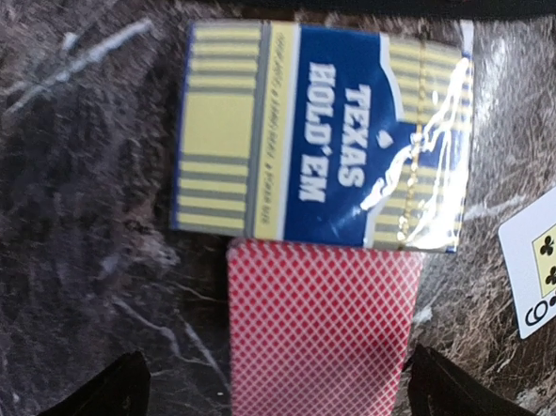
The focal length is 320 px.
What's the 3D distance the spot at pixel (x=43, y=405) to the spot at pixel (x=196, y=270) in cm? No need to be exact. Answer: Roughly 15 centimeters.
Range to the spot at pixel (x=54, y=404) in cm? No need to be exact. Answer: Depth: 14 centimeters.
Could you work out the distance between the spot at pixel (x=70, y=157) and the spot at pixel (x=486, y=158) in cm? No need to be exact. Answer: 17 centimeters
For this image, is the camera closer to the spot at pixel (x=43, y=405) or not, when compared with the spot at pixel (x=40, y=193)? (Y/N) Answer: N.
